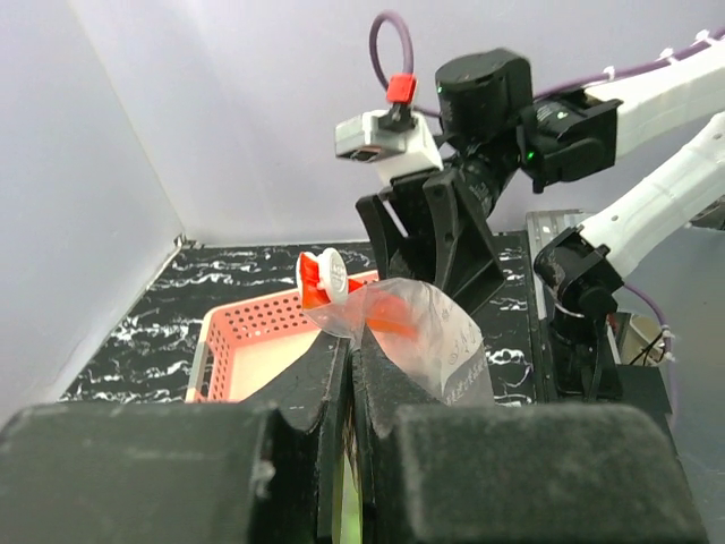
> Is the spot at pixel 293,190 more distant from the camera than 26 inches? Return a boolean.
true
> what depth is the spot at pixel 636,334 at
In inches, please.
22.3 inches
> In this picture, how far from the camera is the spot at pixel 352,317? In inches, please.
5.0 inches
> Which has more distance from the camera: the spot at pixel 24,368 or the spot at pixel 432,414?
the spot at pixel 24,368
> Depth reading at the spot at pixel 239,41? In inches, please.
28.4 inches
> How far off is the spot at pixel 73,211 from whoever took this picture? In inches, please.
29.9 inches
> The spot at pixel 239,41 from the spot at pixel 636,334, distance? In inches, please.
28.9 inches
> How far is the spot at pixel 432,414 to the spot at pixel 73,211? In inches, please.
34.8 inches
